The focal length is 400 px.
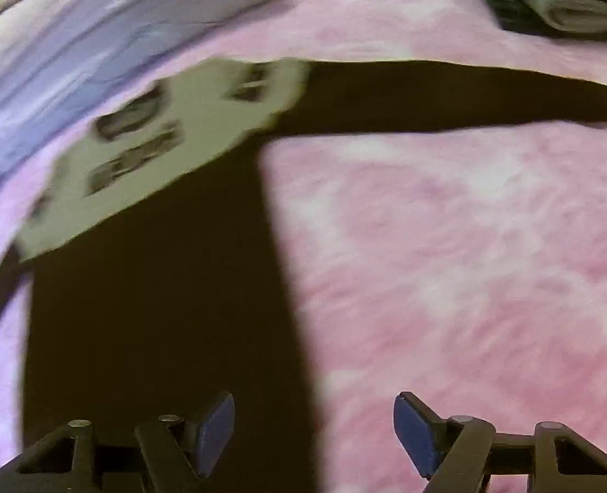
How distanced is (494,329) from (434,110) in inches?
9.56

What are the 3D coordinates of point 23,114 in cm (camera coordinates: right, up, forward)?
(-52.7, 27.2, 60.1)

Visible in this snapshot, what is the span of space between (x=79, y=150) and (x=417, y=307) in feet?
1.984

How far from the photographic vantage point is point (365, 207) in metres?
0.370

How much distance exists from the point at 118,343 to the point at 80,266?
0.486 ft

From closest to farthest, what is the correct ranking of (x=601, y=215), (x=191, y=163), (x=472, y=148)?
(x=601, y=215) → (x=472, y=148) → (x=191, y=163)

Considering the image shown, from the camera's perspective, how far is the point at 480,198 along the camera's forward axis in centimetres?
33.5

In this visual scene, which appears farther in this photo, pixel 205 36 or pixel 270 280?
pixel 205 36

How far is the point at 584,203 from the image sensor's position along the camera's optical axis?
11.64 inches

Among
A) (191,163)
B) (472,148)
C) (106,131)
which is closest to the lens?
(472,148)

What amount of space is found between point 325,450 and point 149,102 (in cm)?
56.3

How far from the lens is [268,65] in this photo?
0.521 m

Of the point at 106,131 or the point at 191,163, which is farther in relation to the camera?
the point at 106,131

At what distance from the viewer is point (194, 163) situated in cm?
47.4

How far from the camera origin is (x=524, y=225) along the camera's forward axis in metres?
0.308

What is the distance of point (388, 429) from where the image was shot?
0.267 metres

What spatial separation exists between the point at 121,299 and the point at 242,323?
161 mm

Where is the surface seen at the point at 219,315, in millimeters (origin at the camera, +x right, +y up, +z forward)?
(-78, -62, 358)

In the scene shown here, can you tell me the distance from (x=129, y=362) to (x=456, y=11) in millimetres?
608

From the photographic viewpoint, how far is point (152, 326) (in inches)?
14.91

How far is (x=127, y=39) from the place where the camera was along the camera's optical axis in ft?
1.876

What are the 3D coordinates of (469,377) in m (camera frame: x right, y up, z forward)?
(0.123, -0.094, 0.266)
